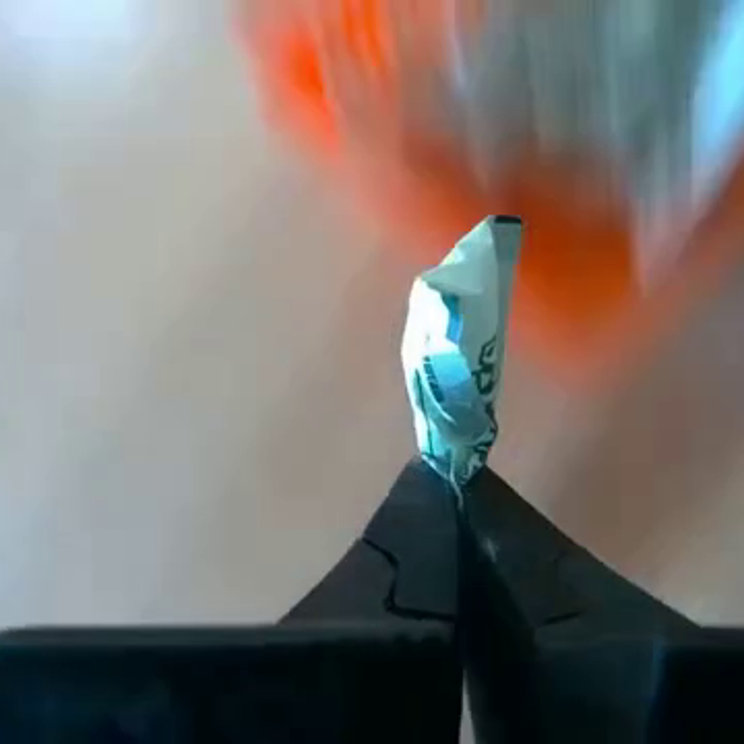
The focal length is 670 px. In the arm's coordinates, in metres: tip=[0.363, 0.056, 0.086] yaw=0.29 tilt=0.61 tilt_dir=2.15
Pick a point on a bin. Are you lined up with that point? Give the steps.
Bin: pixel (554, 187)
Going straight down, the gripper lands at: (489, 512)
Offset right in the image: about 0.023 m
Offset up in the image: about 0.091 m
Image right, in the arm's axes = (cos(yaw), sin(yaw)) = (cos(0.29), sin(0.29)) = (0.958, 0.286)
Image up, in the arm's axes = (-sin(yaw), cos(yaw)) = (-0.286, 0.958)
Move = offset right * image right + offset up * image up = 0.023 * (0.958, 0.286) + 0.091 * (-0.286, 0.958) = (-0.004, 0.094) m
Goal = tip + move = (0.363, 0.056) + (-0.004, 0.094) = (0.359, 0.150) m
Distance to move = sqrt((-0.004)^2 + 0.094^2) = 0.094 m
Lined up (within 0.02 m)? 0.094 >= 0.02, so no
